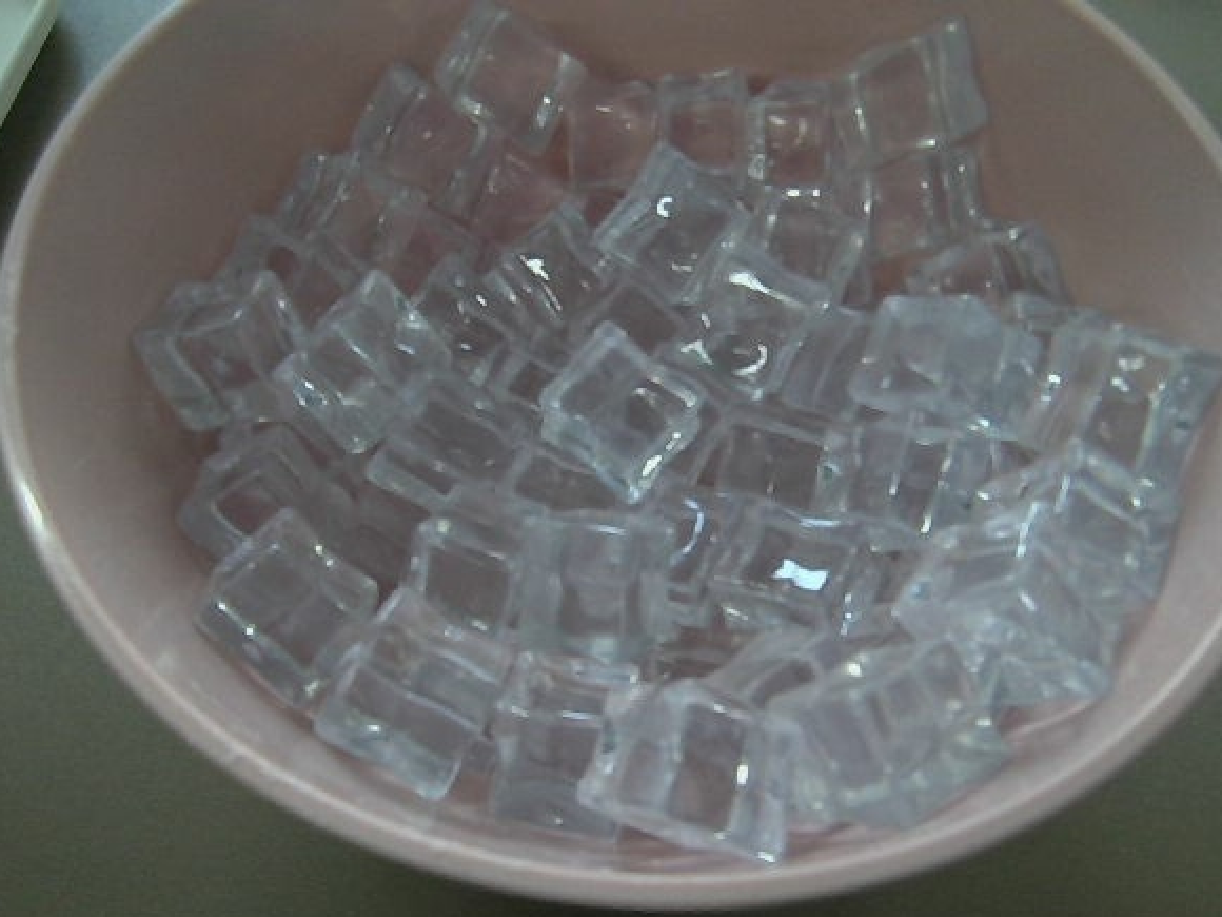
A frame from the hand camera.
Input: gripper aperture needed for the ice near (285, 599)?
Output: 2.5 cm
